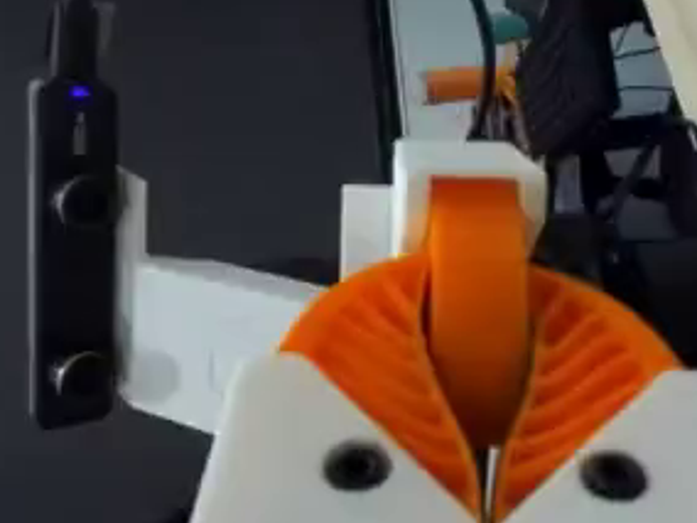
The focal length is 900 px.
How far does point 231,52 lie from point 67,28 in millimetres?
2105

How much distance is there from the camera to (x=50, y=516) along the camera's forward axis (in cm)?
211.0

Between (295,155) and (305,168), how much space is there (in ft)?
0.136

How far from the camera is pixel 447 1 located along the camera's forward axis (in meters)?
2.401

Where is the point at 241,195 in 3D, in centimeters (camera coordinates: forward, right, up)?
(225.2, -25.6, 16.5)

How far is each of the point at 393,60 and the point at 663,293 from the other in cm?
205.8

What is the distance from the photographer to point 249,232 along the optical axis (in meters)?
2.225

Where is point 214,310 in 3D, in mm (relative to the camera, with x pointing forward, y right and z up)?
(310, -44, -16)

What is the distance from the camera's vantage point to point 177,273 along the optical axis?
1.042 ft

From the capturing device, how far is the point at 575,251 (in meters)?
0.387

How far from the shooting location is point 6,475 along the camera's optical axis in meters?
2.150

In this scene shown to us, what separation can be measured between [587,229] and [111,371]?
0.687 ft

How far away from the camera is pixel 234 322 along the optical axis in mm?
306

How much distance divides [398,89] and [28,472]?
4.127 feet

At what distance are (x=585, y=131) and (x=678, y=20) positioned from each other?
1.139 ft

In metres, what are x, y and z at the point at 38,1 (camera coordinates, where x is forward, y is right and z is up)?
(2.501, -0.823, 0.701)

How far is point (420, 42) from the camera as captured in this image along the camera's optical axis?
2.386m

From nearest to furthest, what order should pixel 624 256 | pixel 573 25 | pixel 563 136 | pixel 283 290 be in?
pixel 283 290
pixel 624 256
pixel 573 25
pixel 563 136

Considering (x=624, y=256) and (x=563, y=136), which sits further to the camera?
(x=563, y=136)

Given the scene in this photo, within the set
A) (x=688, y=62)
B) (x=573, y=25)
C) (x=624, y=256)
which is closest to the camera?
(x=624, y=256)

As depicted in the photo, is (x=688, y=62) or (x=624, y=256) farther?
(x=688, y=62)

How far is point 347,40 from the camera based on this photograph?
2.338 meters

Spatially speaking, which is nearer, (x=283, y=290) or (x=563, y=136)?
(x=283, y=290)
